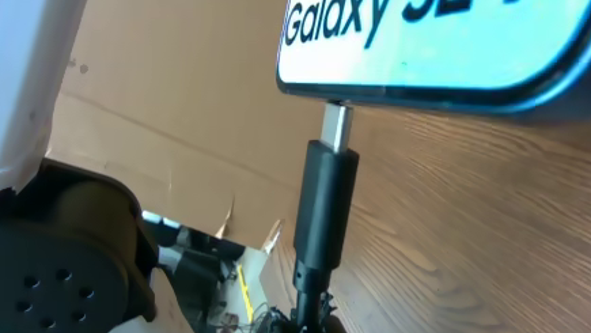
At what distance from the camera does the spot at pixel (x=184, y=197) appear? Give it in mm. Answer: 832 millimetres
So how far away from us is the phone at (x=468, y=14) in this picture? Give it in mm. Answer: 44 millimetres
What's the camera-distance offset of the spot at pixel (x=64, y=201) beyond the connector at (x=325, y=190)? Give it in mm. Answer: 152 millimetres
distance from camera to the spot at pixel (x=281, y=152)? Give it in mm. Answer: 864 millimetres
